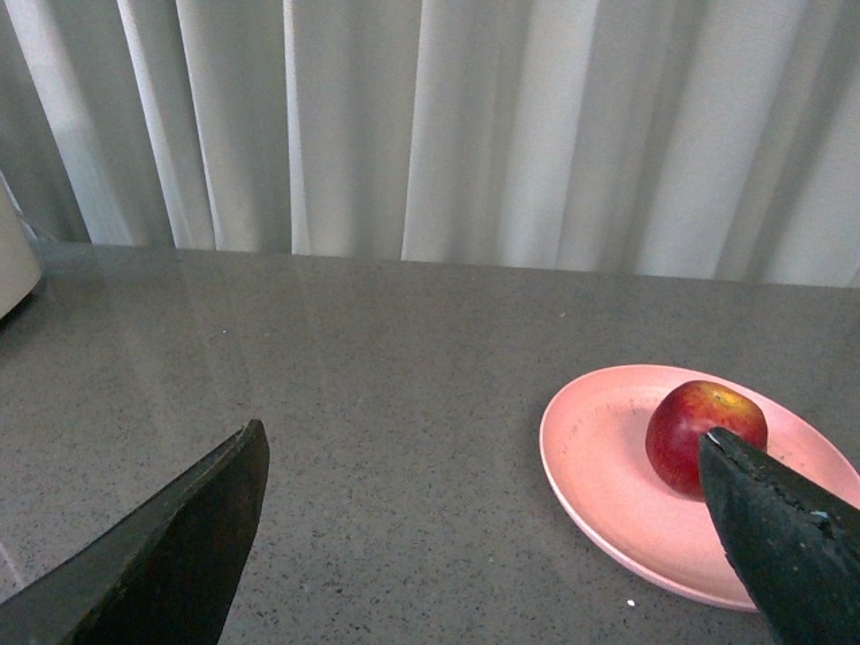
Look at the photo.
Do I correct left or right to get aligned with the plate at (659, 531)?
Right
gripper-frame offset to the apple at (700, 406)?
Right by 17.8 centimetres, down by 15.9 centimetres, forward by 21.4 centimetres
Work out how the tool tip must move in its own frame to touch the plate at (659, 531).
Right by 14.9 centimetres, down by 23.2 centimetres, forward by 16.9 centimetres
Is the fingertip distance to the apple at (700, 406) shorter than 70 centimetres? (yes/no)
Yes
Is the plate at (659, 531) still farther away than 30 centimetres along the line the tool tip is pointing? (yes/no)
No
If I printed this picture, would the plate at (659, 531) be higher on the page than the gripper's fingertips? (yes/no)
No
